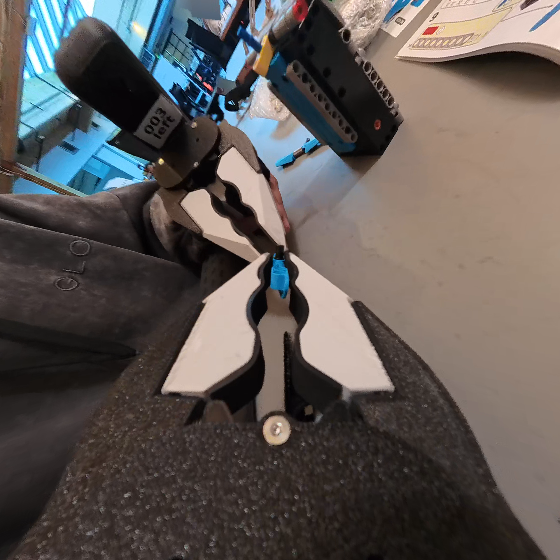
distance from camera to the spot at pixel x=52, y=53 (centimeters)? Number only. 414.9
How far is the spot at pixel x=52, y=53 located from the spot at pixel x=348, y=392 (centimeters)? Number only. 701.4
How much distance separates the camera from the spot at pixel x=348, y=392 (centimeters)? Number only. 6.3
By how much does the camera's distance to the spot at pixel x=239, y=57 exceed its distance to the spot at pixel x=36, y=402 (centimeters)? Number only. 91.7
Need depth of the spot at pixel x=462, y=290 from the camera. Use centimeters. Number only. 12.0
At what distance from the camera does the spot at pixel x=244, y=317 appear (centimeters)? Number only. 8.7
